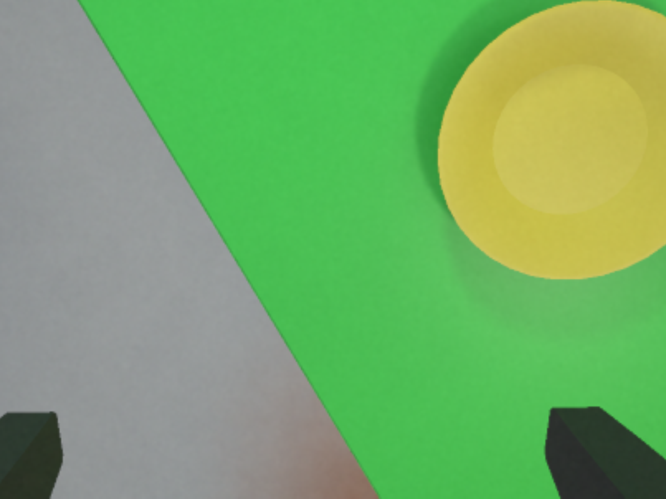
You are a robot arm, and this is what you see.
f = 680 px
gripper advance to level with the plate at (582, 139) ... 11.3 inches.
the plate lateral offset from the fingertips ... Right 6.0 inches.
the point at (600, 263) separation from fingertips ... 13.1 inches.
